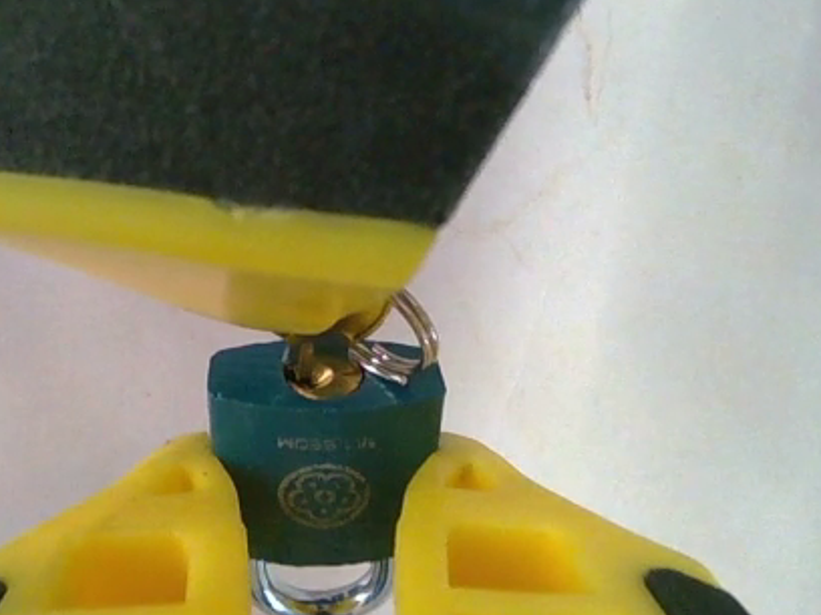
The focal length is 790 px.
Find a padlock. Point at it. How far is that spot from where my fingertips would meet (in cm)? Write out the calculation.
Where the fingertips would meet: pixel (326, 491), depth ≈ 9.4 cm
Padlock: pixel (322, 469), depth ≈ 8.0 cm
Forward = object depth - fingertip depth = 8.0 - 9.4 = -1.4 cm
Right of the fingertips ≈ -0.1 cm
Down from the fingertips ≈ -0.7 cm
Distance = sqrt(forward^2 + right^2 + down^2) = sqrt((-1.4)^2 + (-0.1)^2 + (-0.7)^2) = 1.6 cm
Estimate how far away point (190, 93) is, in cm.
4.2
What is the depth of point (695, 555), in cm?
17.1
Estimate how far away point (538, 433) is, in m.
0.190
